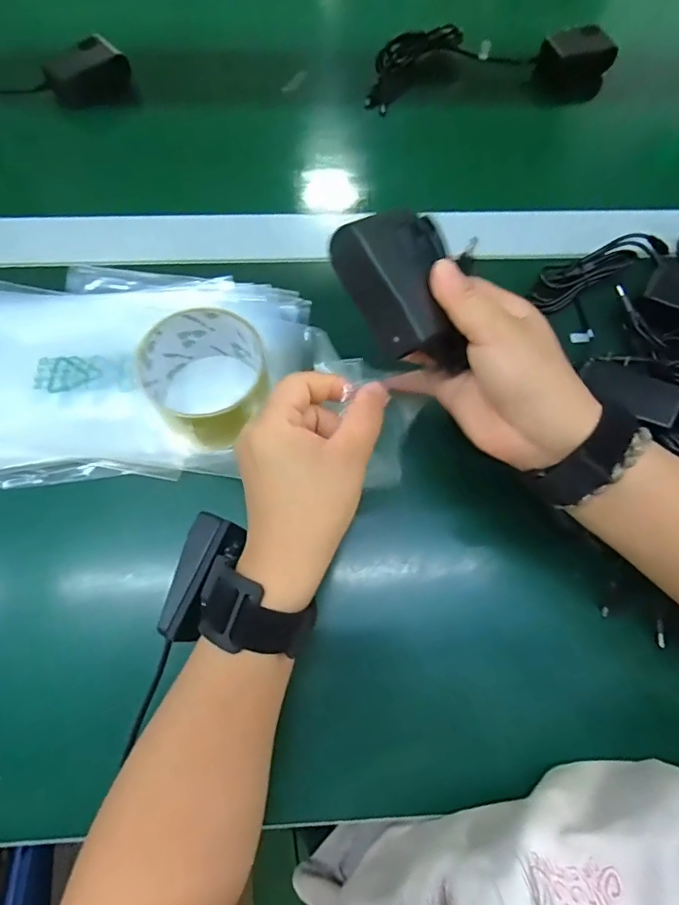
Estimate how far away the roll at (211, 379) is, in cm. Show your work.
Edge pixels: (208, 308), (209, 450)
True span ≈ 10.0 cm
Apparent span = √((209 - 208)² + (450 - 308)²) = 142 px
Focal length ≈ 480 px
Depth = focal length · true span / apparent span = 480 · 10.0 / 142 = 33.8 cm
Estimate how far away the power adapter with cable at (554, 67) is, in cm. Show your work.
Edge pixels: (375, 72), (616, 56)
True span ≈ 25.6 cm
Apparent span = √((616 - 375)² + (72 - 56)²) = 242 px
Depth = focal length · true span / apparent span = 480 · 25.6 / 242 = 50.8 cm
